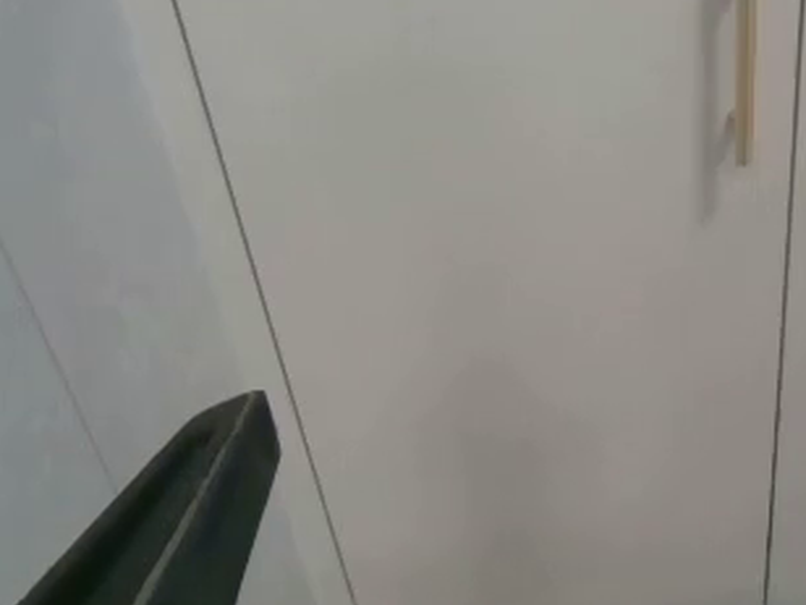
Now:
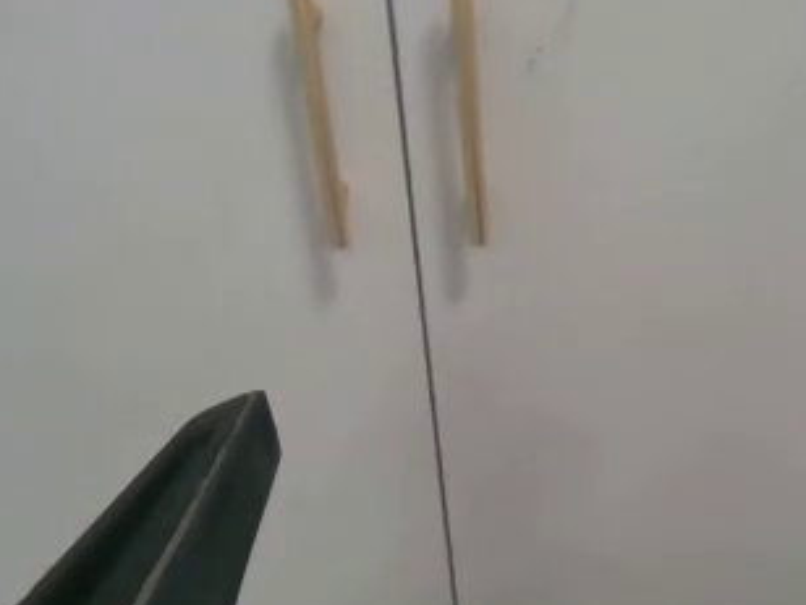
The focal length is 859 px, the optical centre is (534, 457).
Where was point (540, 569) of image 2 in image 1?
out of view
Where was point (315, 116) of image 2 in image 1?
[753, 44]
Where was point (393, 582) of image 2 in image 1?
[717, 479]
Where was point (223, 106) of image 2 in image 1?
[654, 43]
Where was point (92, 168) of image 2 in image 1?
[533, 105]
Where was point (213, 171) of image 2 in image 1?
[633, 102]
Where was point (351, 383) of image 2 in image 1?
[716, 290]
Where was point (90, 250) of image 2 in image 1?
[515, 178]
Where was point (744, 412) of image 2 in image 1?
out of view
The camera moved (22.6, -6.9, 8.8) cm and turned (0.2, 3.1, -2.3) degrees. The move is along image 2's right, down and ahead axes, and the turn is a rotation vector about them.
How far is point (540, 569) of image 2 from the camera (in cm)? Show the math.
Same point in image 1: out of view, so can't triangulate
Estimated depth: about 65.8 cm
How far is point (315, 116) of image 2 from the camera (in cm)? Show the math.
Same point in image 1: (753, 44)
Lens distortion: small
Corrected for the turn = (753, 44) rotated by (-0.2, -3.1, 2.3) degrees = (720, 61)
Disparity in x = 720 - 315 = 405 px
Pixels from centre = 720 - 534 = 186 px
Depth = (focal length * move right - pixels from centre * move ahead) / disparity = (859 * 22.6 - 186 * 8.8) / 405 = (19413.4 - 1636.8) / 405 = 17776.6 / 405 = 43.9 cm
